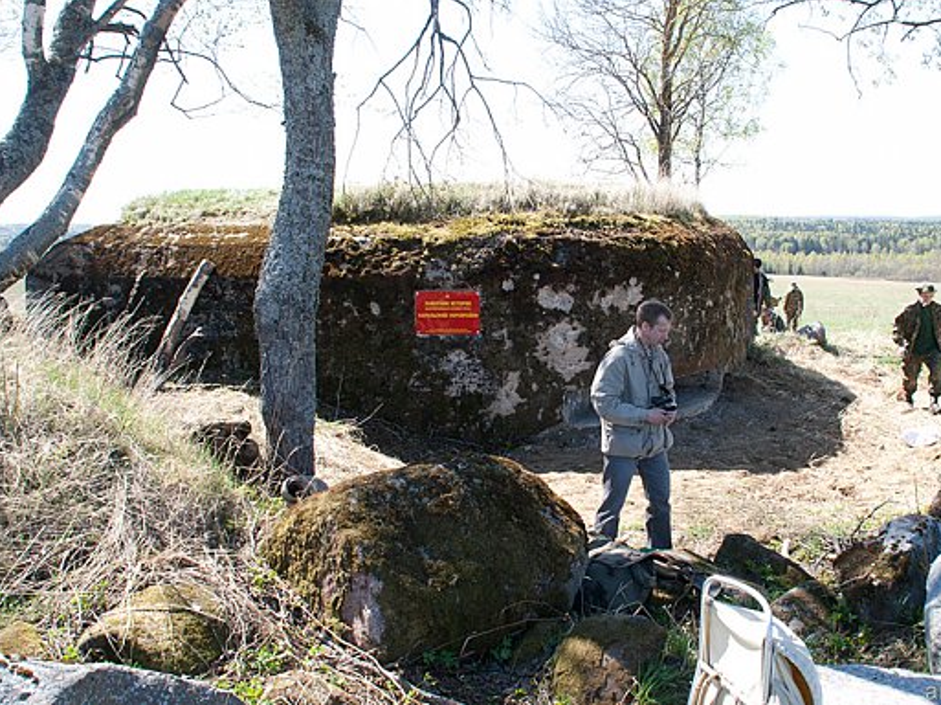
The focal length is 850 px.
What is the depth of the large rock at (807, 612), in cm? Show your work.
Edges: (771, 604), (835, 604)
Real size ≈ 30.8 cm
Size in the image = 835 - 771 = 64 px
Distance from the camera = focal length * real size / size in the image = 850 * 30.8 / 64 = 409.1 cm
